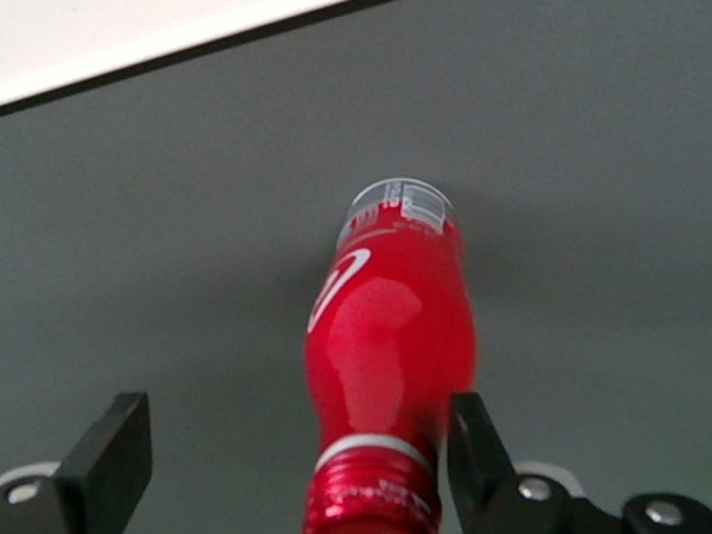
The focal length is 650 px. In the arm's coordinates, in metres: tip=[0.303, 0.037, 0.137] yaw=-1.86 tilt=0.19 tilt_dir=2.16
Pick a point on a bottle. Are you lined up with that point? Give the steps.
Bottle: pixel (393, 342)
Where the gripper would land: (307, 361)
Gap right in the picture: about 0.023 m
Gap up in the picture: about 0.009 m
Picture right, in the arm's axes = (cos(yaw), sin(yaw)) = (cos(-1.86), sin(-1.86)) = (-0.285, -0.958)
Picture up, in the arm's axes = (-sin(yaw), cos(yaw)) = (0.958, -0.285)
Move = gap right * picture right + gap up * picture up = 0.023 * (-0.285, -0.958) + 0.009 * (0.958, -0.285) = (0.002, -0.025) m
Target = tip + move = (0.303, 0.037) + (0.002, -0.025) = (0.305, 0.012) m
Distance to move = sqrt(0.002^2 + (-0.025)^2) = 0.025 m
Lined up (within 0.02 m)? 0.025 >= 0.02, so no
